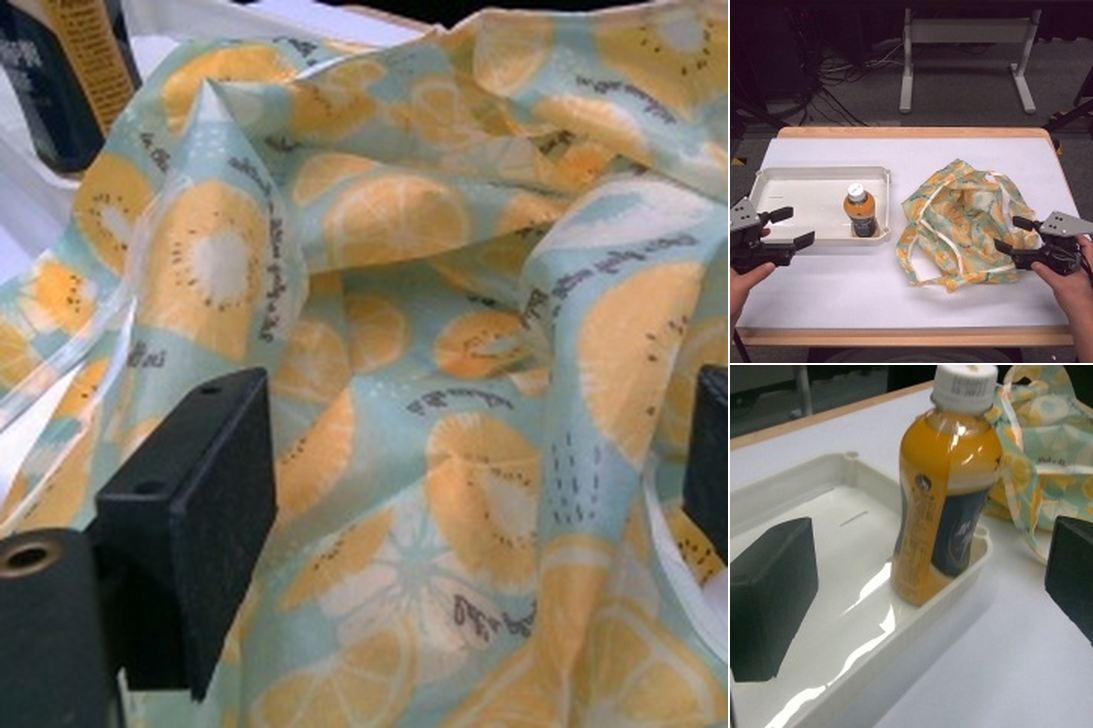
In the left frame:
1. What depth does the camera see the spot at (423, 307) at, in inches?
9.9 in.
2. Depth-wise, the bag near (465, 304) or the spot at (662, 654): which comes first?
The spot at (662, 654).
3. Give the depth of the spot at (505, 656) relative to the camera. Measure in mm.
123 mm.
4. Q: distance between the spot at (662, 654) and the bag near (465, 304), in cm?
14.8 cm.
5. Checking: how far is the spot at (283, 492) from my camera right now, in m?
0.155 m.
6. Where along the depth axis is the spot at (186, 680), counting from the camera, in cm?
7.0 cm.
